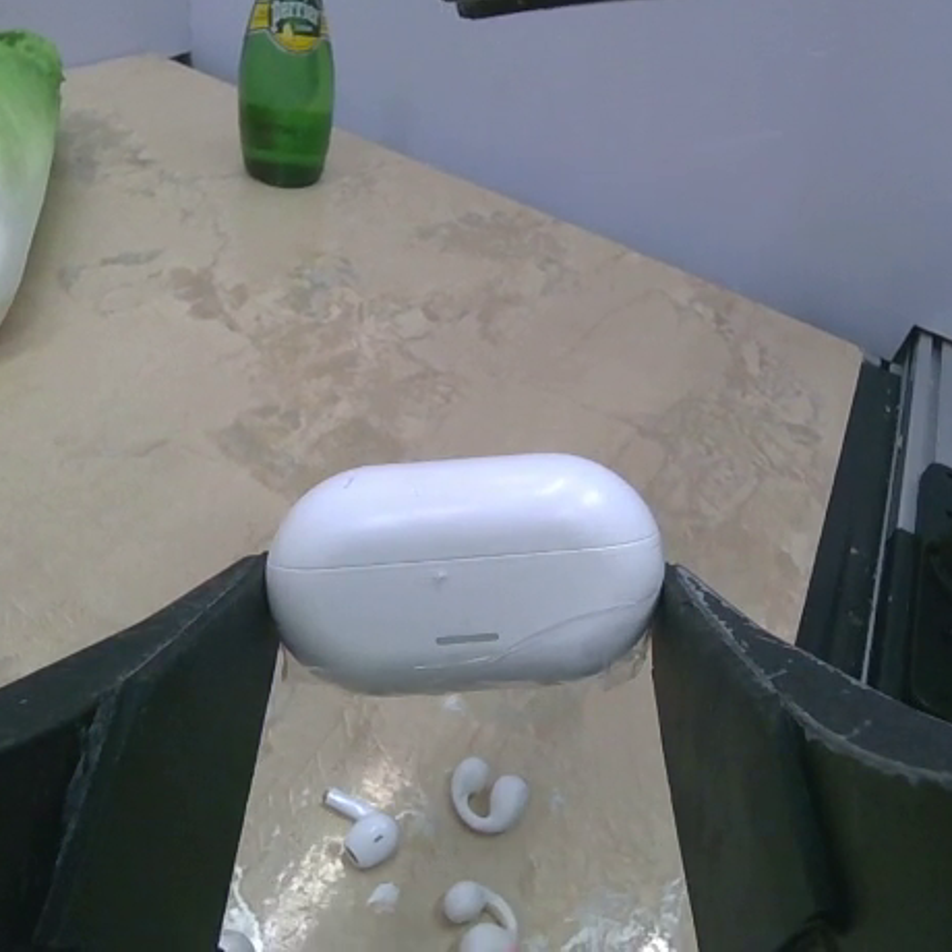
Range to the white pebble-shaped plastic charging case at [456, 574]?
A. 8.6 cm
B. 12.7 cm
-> B
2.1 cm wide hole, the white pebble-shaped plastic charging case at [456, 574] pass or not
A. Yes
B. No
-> B
